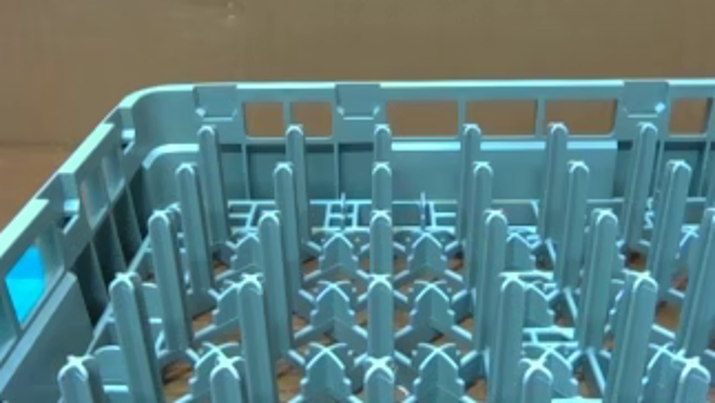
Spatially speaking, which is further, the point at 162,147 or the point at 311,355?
the point at 162,147

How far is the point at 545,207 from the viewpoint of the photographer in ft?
1.518

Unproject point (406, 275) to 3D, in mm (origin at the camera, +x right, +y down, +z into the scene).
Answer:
(29, 44, 433)

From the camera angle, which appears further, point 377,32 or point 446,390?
point 377,32

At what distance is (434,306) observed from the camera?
1.287ft

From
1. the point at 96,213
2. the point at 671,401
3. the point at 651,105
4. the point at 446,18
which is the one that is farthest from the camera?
the point at 446,18

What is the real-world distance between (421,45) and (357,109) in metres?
0.138

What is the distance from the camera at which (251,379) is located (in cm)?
32.0

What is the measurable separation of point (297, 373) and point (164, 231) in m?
0.101

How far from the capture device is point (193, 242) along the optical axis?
42.3 centimetres

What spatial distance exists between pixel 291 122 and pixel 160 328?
0.159 metres

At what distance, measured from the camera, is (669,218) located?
41.6cm

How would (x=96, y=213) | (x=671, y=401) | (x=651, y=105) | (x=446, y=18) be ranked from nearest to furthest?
(x=671, y=401), (x=96, y=213), (x=651, y=105), (x=446, y=18)

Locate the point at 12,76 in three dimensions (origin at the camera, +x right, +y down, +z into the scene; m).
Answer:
(-0.304, -0.111, 0.631)

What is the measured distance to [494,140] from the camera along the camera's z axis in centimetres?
48.1

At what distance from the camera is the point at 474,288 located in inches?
15.85

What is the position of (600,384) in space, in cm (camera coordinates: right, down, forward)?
(12.0, 9.0, 35.5)

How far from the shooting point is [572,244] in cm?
42.8

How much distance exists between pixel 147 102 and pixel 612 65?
364 millimetres

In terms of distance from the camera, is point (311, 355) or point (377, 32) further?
point (377, 32)

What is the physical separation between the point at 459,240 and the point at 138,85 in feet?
1.074

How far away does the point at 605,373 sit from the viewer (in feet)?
1.192

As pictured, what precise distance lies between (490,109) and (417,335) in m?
0.200
